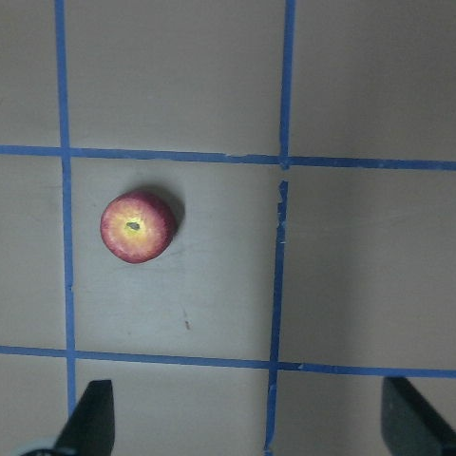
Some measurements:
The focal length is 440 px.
Prompt: does the gripper need to shift right to line up with the red apple at column 137, row 220
Response: nope

Prompt: How far ahead, along the approach direction, is the red apple at column 137, row 220 from the gripper fingers?
Response: 28 cm

Prompt: in my own camera frame should I move up or down so I'm pointing straight at the red apple at column 137, row 220
Response: up

